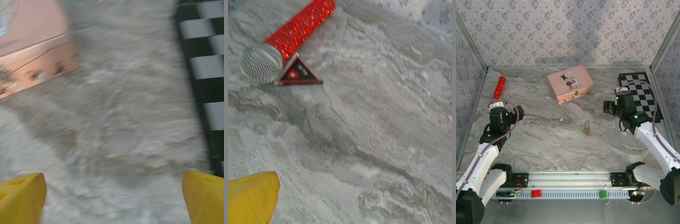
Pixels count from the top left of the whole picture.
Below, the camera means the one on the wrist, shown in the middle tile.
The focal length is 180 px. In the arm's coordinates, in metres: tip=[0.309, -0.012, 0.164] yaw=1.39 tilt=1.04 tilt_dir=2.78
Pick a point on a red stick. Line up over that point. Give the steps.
Red stick: pixel (300, 27)
Spot straight below the gripper: (332, 207)
Gap right in the picture ≈ -0.084 m
Gap up in the picture ≈ 0.250 m
Picture right, in the arm's axes = (cos(yaw), sin(yaw)) = (cos(1.39), sin(1.39)) = (0.180, 0.984)
Picture up, in the arm's axes = (-sin(yaw), cos(yaw)) = (-0.984, 0.180)
Move = gap right * picture right + gap up * picture up = -0.084 * (0.180, 0.984) + 0.250 * (-0.984, 0.180) = (-0.261, -0.038) m
Target = tip + move = (0.309, -0.012) + (-0.261, -0.038) = (0.048, -0.050) m
Distance to move = sqrt((-0.261)^2 + (-0.038)^2) = 0.264 m
Lined up before moving (within 0.02 m)? 0.264 >= 0.02, so no
